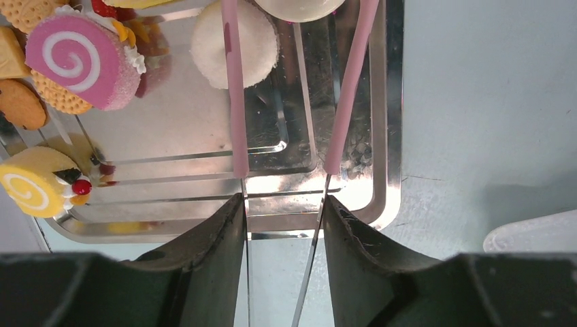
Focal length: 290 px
(1) Does the direction the gripper faces take it within 4 cm of the white round cake at (x=203, y=48)? Return JSON.
Solution: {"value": false}
(2) Which direction, left or right, aligns the end effector with the pink swirl roll at (x=86, y=61)? Return JSON.
Solution: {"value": "left"}
(3) Is the yellow roll cake at (x=34, y=191) less than 50 cm from the gripper's fingertips? Return JSON.
Solution: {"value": true}
(4) Distance from the jaw tips to the pink swirl roll at (x=86, y=61) along the approach axis? [centimetres] Return JSON.
Solution: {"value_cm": 8.5}
